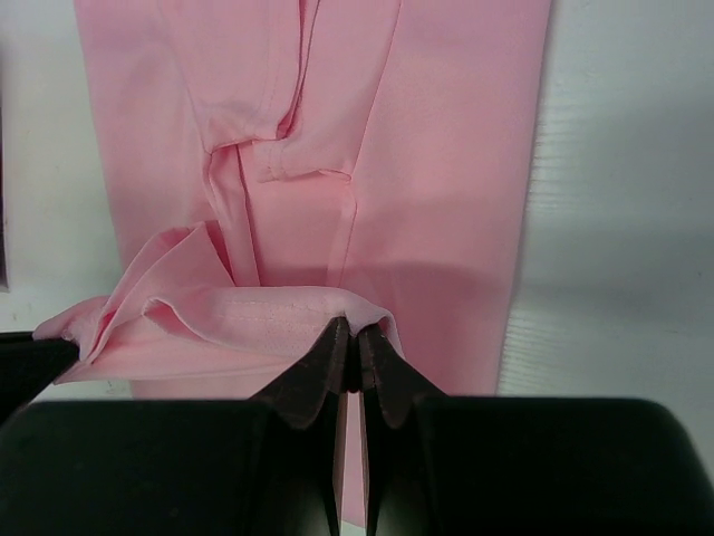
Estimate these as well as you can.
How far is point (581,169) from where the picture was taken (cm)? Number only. 17.0
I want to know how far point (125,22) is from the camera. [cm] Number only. 25.1
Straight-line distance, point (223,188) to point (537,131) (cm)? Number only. 16.0
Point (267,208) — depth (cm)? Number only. 23.0
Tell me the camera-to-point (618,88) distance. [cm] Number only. 16.0
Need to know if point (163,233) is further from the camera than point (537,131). Yes.
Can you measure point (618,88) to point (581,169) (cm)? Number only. 3.1
